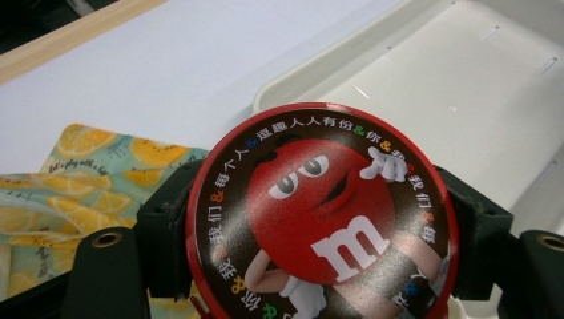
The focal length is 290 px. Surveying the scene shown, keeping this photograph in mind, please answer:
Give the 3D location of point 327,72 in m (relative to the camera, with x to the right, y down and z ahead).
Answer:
(0.042, -0.081, 0.267)

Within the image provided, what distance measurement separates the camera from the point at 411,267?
0.222 ft

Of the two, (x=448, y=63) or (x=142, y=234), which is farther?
(x=448, y=63)

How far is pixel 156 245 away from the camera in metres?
0.07

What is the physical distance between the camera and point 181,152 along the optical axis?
0.23 meters

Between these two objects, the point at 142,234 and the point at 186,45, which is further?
the point at 186,45

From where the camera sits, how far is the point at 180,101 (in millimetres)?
265

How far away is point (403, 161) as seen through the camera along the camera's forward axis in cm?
7.8

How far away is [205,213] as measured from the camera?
0.232ft

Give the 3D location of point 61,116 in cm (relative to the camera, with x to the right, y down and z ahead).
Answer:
(-19.8, -3.9, 25.7)

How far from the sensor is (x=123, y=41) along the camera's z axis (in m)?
0.30

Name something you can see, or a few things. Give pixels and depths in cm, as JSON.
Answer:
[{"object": "candy tin", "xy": [321, 215], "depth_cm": 7.2}]

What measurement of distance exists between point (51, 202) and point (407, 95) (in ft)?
0.90

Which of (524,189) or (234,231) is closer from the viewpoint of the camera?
(234,231)

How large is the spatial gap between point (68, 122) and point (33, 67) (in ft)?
0.29

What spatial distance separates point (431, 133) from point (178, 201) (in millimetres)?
238

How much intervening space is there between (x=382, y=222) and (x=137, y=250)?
0.06 m

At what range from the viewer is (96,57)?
0.29 meters
